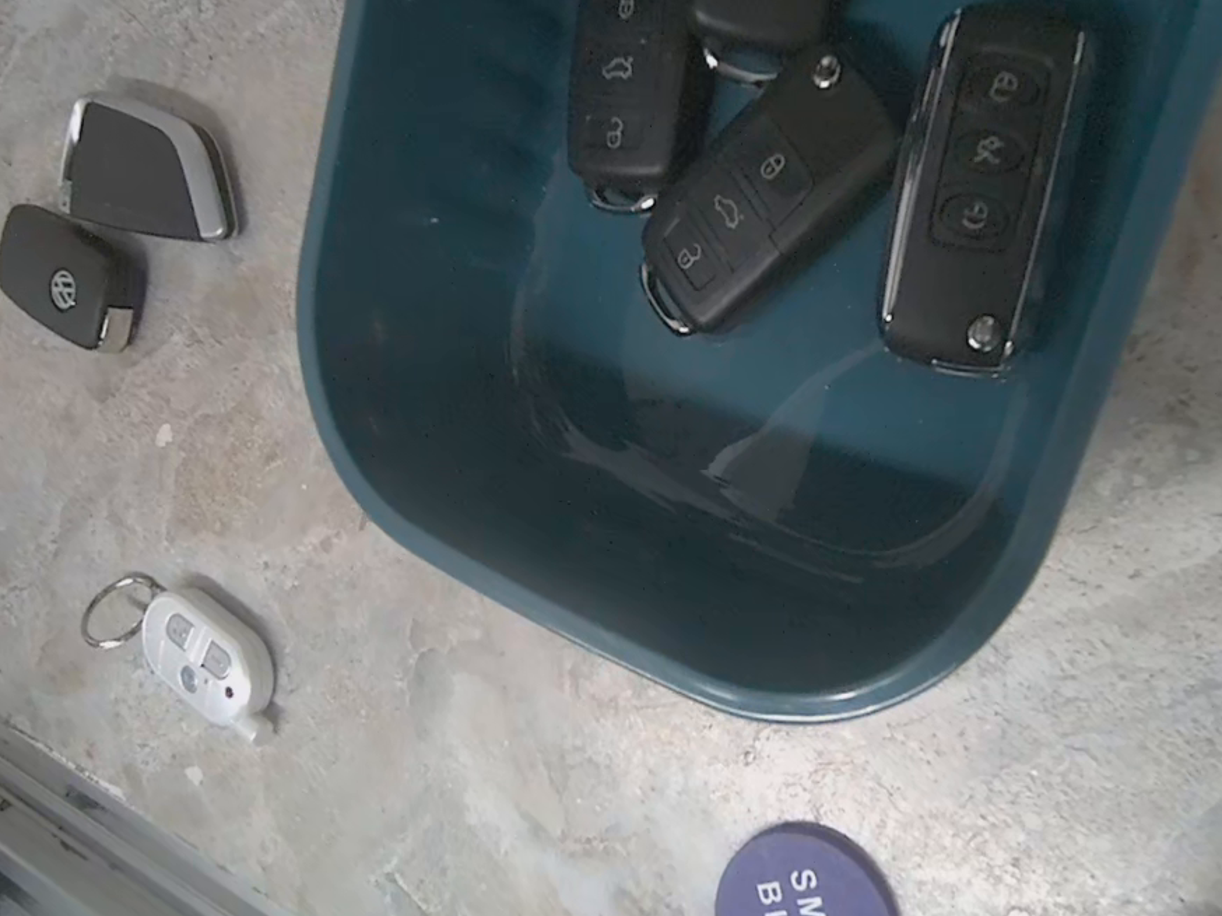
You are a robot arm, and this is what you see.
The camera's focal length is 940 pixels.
Pick the item nearer the photo's left edge: the white remote or the car key at [1012, 60]?
Options: the car key | the white remote
the white remote
If the car key at [1012, 60] tows the white remote behind it, which way is the pair heading in the image, right or left?
Options: left | right
right
Pulled directly away from the camera, would the white remote lead the way ahead of the car key at [1012, 60]?
Options: yes | no
yes
Which direction should the car key at [1012, 60] be pushed, toward the camera or away from the camera, so it ends up the same distance from the lens as the white remote?
Options: toward the camera | away from the camera
away from the camera
If you scatter-plot the objects' pixel coordinates on matplotlib's default y-up axes without inverting them, which of the white remote or the car key at [1012, 60] is plotted higher?
Options: the white remote | the car key
the white remote
